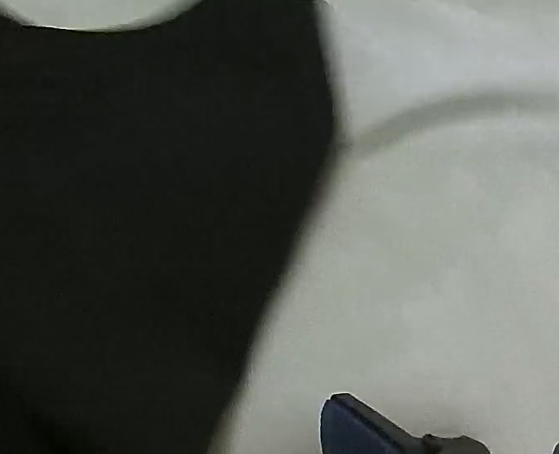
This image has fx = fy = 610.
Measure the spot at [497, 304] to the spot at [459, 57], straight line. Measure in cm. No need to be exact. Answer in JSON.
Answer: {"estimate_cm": 13}
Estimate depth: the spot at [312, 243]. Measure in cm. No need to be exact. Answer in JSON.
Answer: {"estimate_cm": 26}
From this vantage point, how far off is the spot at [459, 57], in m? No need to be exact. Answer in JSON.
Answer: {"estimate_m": 0.31}
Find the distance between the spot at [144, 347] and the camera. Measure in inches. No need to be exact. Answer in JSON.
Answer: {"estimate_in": 9}
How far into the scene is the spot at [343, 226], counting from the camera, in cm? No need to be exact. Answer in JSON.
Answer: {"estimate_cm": 27}
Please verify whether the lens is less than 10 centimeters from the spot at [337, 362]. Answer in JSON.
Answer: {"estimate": false}
